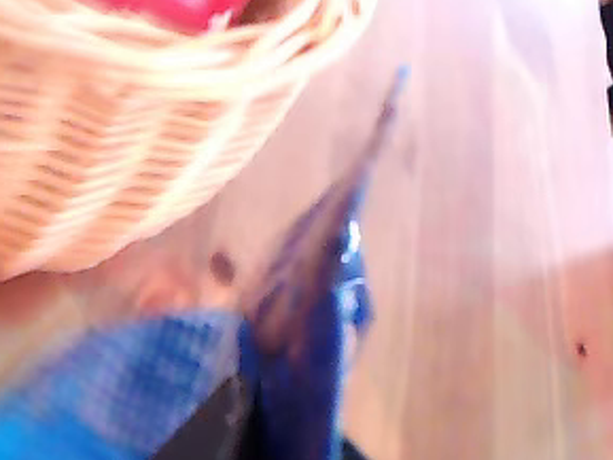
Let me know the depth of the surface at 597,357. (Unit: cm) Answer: 46.0 centimetres.
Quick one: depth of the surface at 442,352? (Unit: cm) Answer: 39.6 centimetres.
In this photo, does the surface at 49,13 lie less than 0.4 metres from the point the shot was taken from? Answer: Yes.
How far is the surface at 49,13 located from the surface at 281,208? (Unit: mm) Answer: 175 millimetres.
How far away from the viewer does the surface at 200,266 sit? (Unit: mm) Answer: 333 millimetres.
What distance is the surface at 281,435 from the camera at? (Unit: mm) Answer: 110 millimetres.
